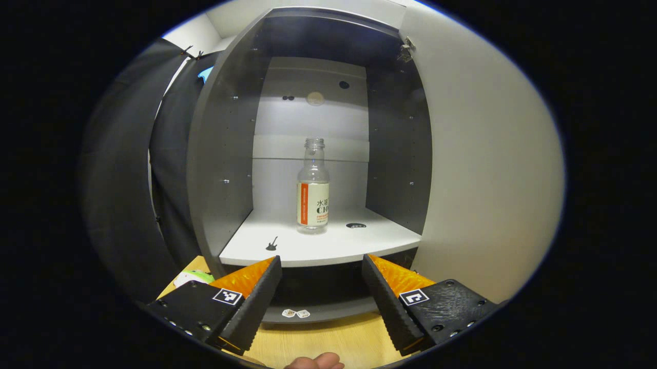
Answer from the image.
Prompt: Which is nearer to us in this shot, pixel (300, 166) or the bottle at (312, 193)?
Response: bottle at (312, 193)

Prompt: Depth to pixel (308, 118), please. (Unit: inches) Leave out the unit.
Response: 16.7

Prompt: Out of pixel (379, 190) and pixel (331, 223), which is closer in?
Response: pixel (331, 223)

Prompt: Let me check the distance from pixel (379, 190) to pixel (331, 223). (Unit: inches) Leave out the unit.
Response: 6.7

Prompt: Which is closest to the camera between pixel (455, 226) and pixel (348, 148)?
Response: pixel (455, 226)

